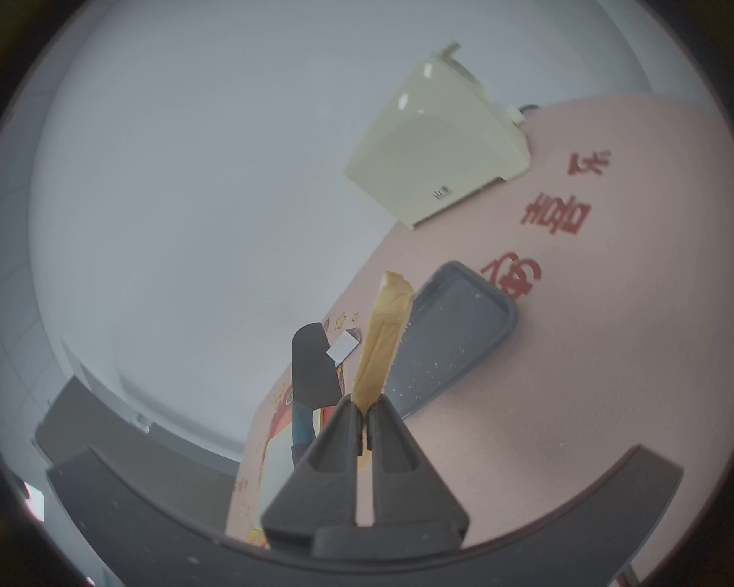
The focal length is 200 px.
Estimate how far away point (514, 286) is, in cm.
12.9
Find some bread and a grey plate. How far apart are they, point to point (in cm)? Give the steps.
Bread: pixel (383, 342), depth ≈ 6.8 cm
Grey plate: pixel (450, 334), depth ≈ 15.4 cm
Gap across the image ≈ 6.5 cm
Depth gap = 15.4 - 6.8 = 8.6 cm
Straight-line distance = √(gap across the image² + depth gap²) = √(6.5² + 8.6²) = 10.8 cm
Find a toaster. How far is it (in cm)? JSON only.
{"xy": [434, 147], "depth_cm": 18.9}
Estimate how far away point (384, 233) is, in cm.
44.9
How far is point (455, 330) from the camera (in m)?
0.151
